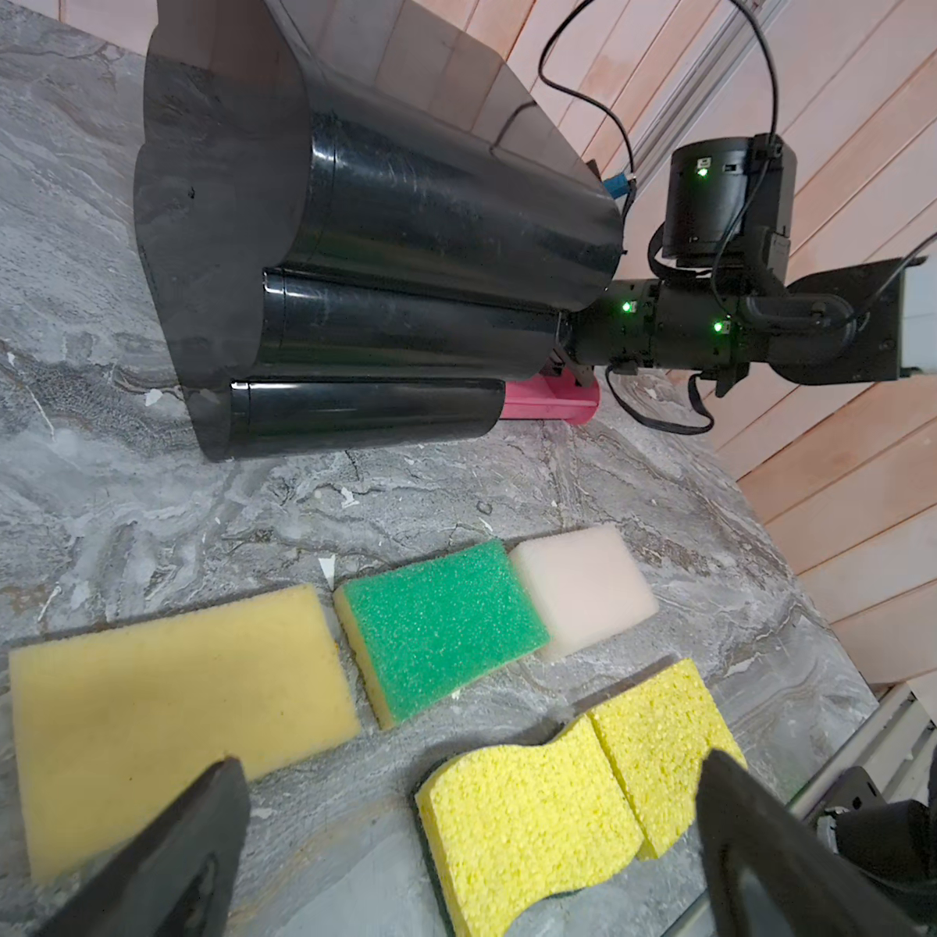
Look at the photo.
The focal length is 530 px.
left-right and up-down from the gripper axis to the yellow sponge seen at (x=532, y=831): 30 millimeters right; 162 millimeters down
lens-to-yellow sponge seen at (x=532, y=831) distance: 247 millimeters
